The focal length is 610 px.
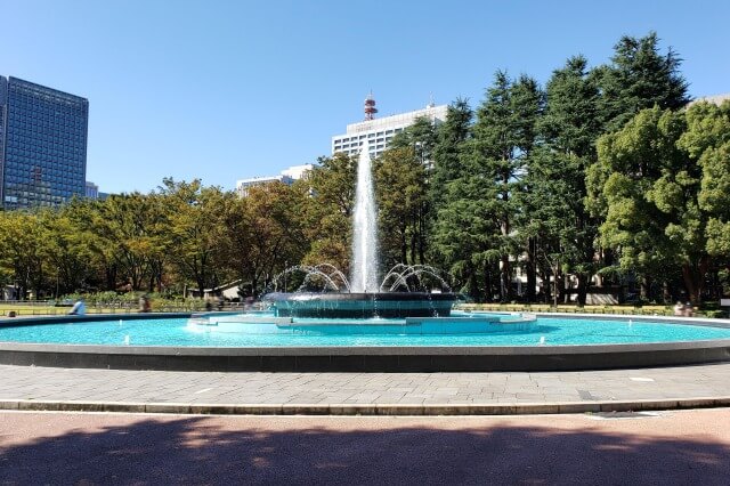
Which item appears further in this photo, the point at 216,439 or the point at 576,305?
the point at 576,305

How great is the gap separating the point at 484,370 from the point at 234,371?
5.68 m

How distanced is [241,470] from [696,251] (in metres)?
41.8

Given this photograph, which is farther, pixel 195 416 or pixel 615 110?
pixel 615 110

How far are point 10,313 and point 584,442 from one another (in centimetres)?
3349

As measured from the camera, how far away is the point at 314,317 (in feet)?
87.0

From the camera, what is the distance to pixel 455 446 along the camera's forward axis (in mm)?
7848

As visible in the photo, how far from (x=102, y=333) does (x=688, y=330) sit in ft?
83.1

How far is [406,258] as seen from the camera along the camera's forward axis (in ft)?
229

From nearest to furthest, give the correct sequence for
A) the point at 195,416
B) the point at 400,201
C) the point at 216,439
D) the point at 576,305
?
1. the point at 216,439
2. the point at 195,416
3. the point at 576,305
4. the point at 400,201

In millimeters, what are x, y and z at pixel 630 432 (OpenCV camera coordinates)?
(3707, 2655, 8500)

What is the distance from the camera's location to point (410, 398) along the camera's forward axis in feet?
34.8

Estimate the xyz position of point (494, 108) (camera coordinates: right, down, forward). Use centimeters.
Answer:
(1265, -1309, 5941)

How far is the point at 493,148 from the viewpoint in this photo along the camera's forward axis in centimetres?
5906

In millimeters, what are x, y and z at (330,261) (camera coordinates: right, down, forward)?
(-3236, 1751, 56562)

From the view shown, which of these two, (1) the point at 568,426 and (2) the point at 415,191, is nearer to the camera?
(1) the point at 568,426

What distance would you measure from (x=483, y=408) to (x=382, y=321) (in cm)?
1391

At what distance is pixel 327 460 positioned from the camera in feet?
23.6

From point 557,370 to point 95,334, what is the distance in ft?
59.8

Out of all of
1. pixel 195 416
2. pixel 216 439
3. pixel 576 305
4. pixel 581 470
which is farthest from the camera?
pixel 576 305

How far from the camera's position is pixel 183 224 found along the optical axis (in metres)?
56.8

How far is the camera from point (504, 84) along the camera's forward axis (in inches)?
2386

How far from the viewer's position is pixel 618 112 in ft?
170
